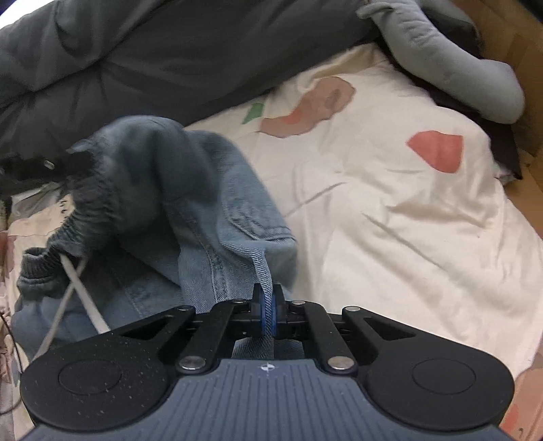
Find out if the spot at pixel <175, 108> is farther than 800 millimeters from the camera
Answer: no
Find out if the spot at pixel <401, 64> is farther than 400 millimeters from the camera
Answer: no
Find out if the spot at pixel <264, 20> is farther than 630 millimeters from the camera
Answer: no
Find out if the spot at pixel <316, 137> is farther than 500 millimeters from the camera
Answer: no
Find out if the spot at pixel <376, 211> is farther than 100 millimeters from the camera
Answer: yes
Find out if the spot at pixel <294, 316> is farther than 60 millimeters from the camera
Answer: yes
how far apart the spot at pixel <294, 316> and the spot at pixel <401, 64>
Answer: 342 millimeters
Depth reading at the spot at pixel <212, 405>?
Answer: 39 millimeters
